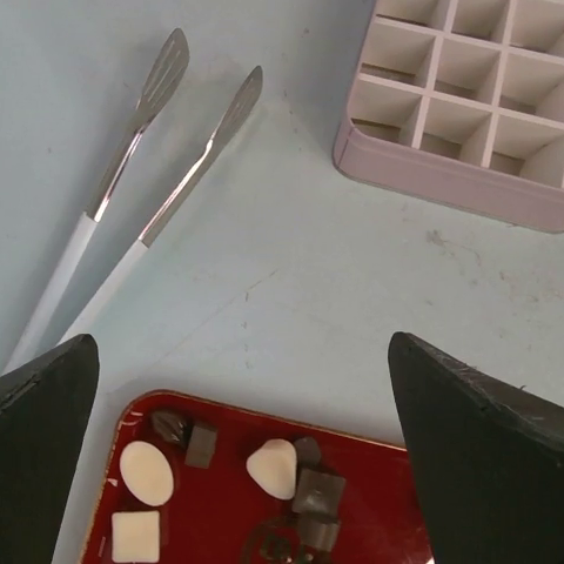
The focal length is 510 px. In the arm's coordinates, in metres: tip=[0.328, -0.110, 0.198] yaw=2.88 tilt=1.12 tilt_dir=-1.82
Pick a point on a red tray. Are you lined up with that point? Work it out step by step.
Red tray: pixel (223, 522)
Going straight down, the gripper lands at: (256, 378)
Error right in the picture ≈ -0.021 m
Error up in the picture ≈ -0.088 m
Picture right, in the arm's axes = (cos(yaw), sin(yaw)) = (cos(2.88), sin(2.88)) = (-0.966, 0.259)
Picture up, in the arm's axes = (-sin(yaw), cos(yaw)) = (-0.259, -0.966)
Move = error right * picture right + error up * picture up = -0.021 * (-0.966, 0.259) + (-0.088) * (-0.259, -0.966) = (0.043, 0.080) m
Target = tip + move = (0.328, -0.110) + (0.043, 0.080) = (0.371, -0.030) m
Distance to move = sqrt(0.043^2 + 0.080^2) = 0.091 m
Lined up (within 0.02 m)? 0.091 >= 0.02, so no
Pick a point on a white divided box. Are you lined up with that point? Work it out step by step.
White divided box: pixel (497, 85)
Going straight down, the gripper lands at: (256, 378)
Error right in the picture ≈ 0.158 m
Error up in the picture ≈ 0.180 m
Picture right, in the arm's axes = (cos(yaw), sin(yaw)) = (cos(2.88), sin(2.88)) = (-0.966, 0.259)
Picture up, in the arm's axes = (-sin(yaw), cos(yaw)) = (-0.259, -0.966)
Move = error right * picture right + error up * picture up = 0.158 * (-0.966, 0.259) + 0.180 * (-0.259, -0.966) = (-0.199, -0.133) m
Target = tip + move = (0.328, -0.110) + (-0.199, -0.133) = (0.129, -0.243) m
Distance to move = sqrt((-0.199)^2 + (-0.133)^2) = 0.239 m
Lined up (within 0.02 m)? 0.239 >= 0.02, so no
